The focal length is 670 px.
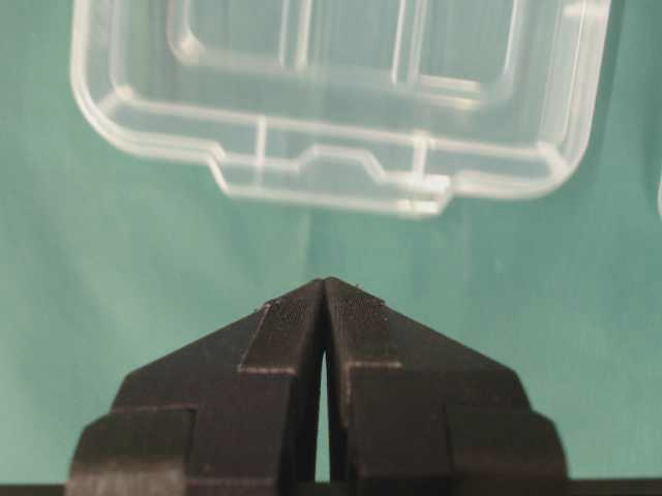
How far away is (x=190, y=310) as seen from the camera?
0.268 m

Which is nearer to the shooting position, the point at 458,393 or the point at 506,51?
the point at 458,393

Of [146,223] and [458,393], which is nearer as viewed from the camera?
[458,393]

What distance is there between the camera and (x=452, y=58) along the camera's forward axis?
10.20 inches

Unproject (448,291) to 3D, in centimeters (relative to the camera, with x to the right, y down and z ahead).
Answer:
(5.0, 1.4, 27.6)

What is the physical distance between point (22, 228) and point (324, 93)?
0.127 metres

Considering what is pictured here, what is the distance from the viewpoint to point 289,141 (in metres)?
0.260

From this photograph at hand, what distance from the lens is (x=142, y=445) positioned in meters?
0.071

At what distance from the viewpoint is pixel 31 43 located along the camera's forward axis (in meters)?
0.247

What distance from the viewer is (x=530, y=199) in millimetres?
274

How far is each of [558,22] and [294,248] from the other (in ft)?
0.443

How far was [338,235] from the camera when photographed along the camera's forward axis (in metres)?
0.268

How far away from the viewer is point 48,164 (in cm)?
25.5

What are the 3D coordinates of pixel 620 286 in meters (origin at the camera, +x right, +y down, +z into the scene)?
(0.125, 0.013, 0.287)

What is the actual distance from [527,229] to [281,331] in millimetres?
194

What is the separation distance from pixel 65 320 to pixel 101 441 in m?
0.207

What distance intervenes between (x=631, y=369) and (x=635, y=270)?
4.7cm

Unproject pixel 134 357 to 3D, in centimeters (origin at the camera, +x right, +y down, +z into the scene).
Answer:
(-7.7, 4.0, 26.8)

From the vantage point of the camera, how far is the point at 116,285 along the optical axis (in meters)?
0.263

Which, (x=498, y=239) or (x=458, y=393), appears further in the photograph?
(x=498, y=239)

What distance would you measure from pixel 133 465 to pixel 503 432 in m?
0.040
